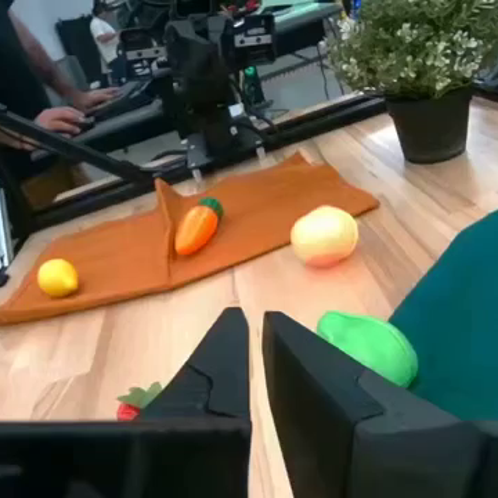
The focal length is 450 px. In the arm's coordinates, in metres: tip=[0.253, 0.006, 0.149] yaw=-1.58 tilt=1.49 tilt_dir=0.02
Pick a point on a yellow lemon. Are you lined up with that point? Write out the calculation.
Yellow lemon: at (57, 274)
Where the gripper would land, going straight down: below the image
Offset right in the image: about -0.220 m
Offset up in the image: about 0.351 m
Image right, in the arm's axes = (cos(yaw), sin(yaw)) = (cos(-1.58), sin(-1.58)) = (-0.009, -1.000)
Image up, in the arm's axes = (-sin(yaw), cos(yaw)) = (1.000, -0.009)
Move = offset right * image right + offset up * image up = -0.220 * (-0.009, -1.000) + 0.351 * (1.000, -0.009) = (0.353, 0.217) m
Target = tip + move = (0.253, 0.006) + (0.353, 0.217) = (0.606, 0.223) m
Length of the move = sqrt(0.353^2 + 0.217^2) = 0.414 m
Lined up (within 0.02 m)? 0.414 >= 0.02, so no
